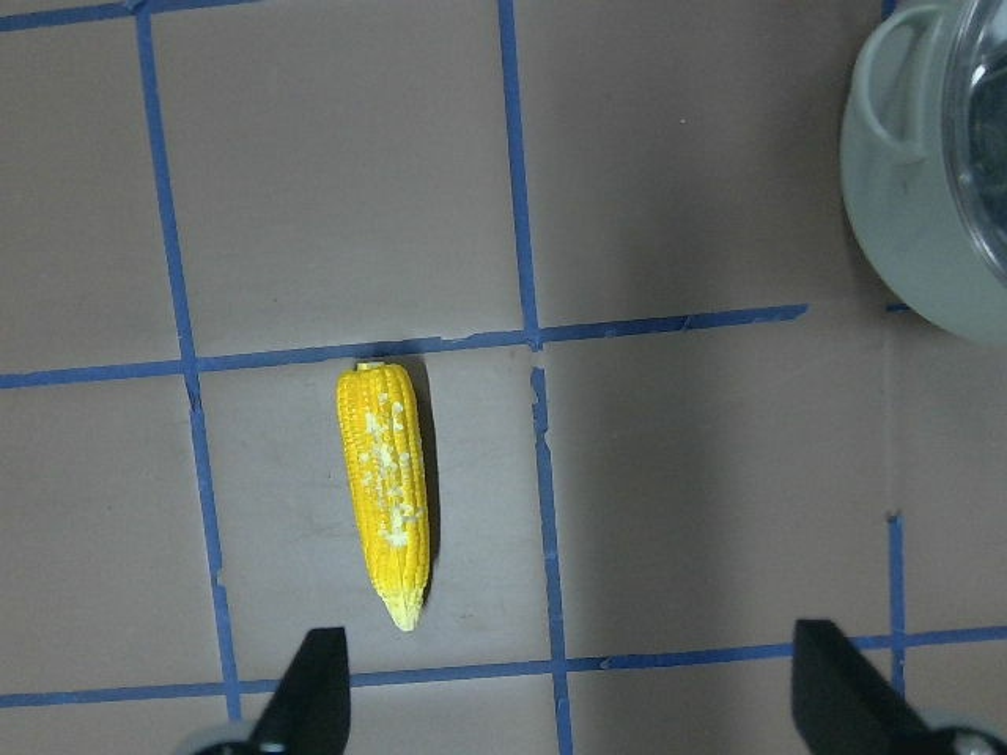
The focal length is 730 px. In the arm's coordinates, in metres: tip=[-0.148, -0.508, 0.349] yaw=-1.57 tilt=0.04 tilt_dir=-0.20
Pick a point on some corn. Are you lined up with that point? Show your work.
Corn: pixel (375, 400)
Spot straight below the gripper: (525, 428)
Offset right in the picture ≈ -0.095 m
Offset up in the picture ≈ 0.026 m
Picture right, in the arm's axes = (cos(yaw), sin(yaw)) = (cos(-1.57), sin(-1.57)) = (0.001, -1.000)
Picture up, in the arm's axes = (-sin(yaw), cos(yaw)) = (1.000, 0.001)
Move = offset right × picture right + offset up × picture up = -0.095 × (0.001, -1.000) + 0.026 × (1.000, 0.001) = (0.026, 0.095) m
Goal = tip + move = (-0.148, -0.508) + (0.026, 0.095) = (-0.122, -0.413) m
Distance to move = √(0.026² + 0.095²) = 0.098 m
Lined up (within 0.02 m)? 0.098 ≥ 0.02, so no
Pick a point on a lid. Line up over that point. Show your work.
Lid: pixel (977, 69)
Spot straight below the gripper: (525, 428)
Offset right in the picture ≈ 0.221 m
Offset up in the picture ≈ 0.190 m
Picture right, in the arm's axes = (cos(yaw), sin(yaw)) = (cos(-1.57), sin(-1.57)) = (0.001, -1.000)
Picture up, in the arm's axes = (-sin(yaw), cos(yaw)) = (1.000, 0.001)
Move = offset right × picture right + offset up × picture up = 0.221 × (0.001, -1.000) + 0.190 × (1.000, 0.001) = (0.190, -0.221) m
Goal = tip + move = (-0.148, -0.508) + (0.190, -0.221) = (0.042, -0.729) m
Distance to move = √(0.190² + (-0.221)²) = 0.291 m
Already lined up (within 0.02 m)? 0.291 ≥ 0.02, so no
